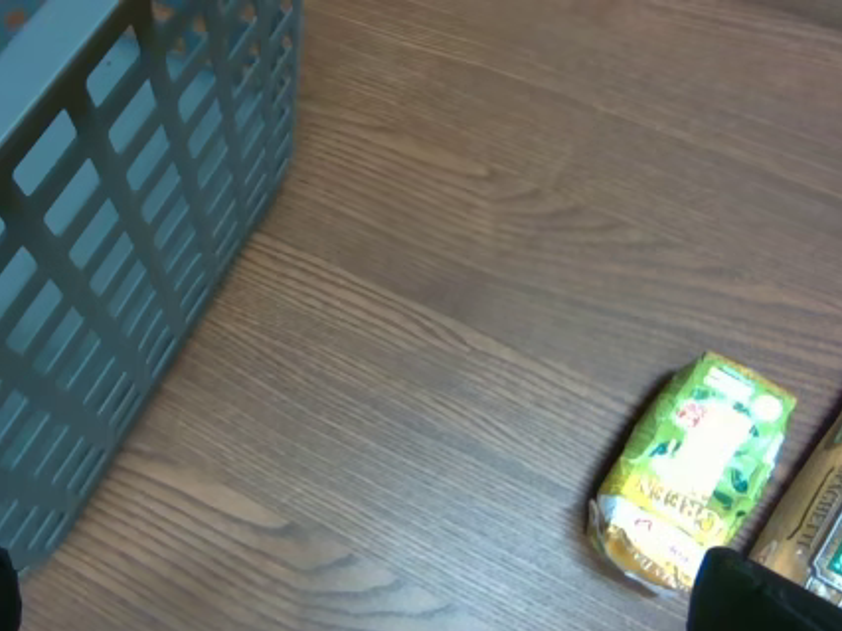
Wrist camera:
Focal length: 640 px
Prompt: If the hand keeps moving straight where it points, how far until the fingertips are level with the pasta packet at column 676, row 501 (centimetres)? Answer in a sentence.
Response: The pasta packet at column 676, row 501 is 20.5 cm ahead.

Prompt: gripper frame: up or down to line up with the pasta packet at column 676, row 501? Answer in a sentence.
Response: You'd move down.

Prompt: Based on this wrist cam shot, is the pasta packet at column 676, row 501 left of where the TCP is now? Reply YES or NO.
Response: NO

